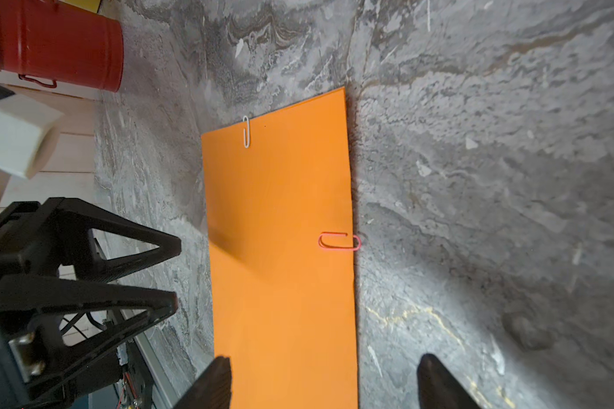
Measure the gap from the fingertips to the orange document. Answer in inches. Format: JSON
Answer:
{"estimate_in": 4.5}
